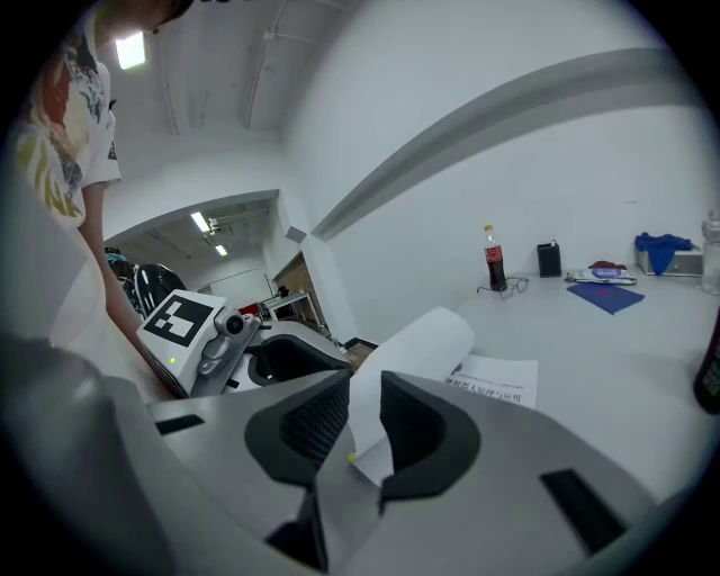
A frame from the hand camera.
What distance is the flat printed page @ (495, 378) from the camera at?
21.5 cm

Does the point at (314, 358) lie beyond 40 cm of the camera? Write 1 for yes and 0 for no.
0

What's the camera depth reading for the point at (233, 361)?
13.3 cm

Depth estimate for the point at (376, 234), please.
127.9 cm

